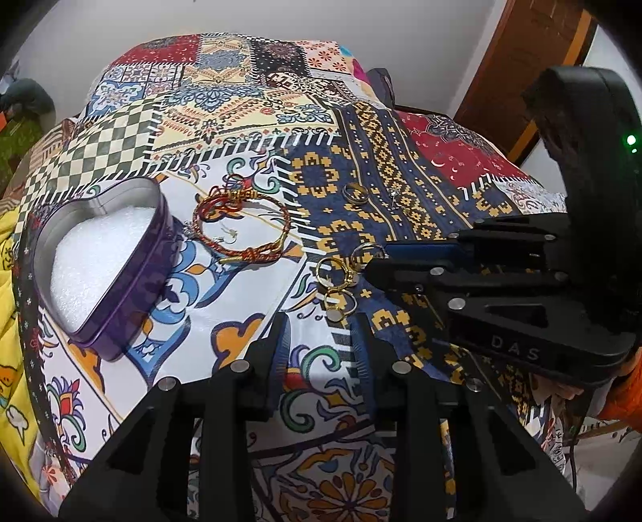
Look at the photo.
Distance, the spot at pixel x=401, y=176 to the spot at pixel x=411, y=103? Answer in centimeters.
Approx. 189.8 cm.
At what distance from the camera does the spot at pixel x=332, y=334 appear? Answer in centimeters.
Approx. 12.1 cm.
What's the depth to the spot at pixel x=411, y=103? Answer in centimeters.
Approx. 158.1 cm.
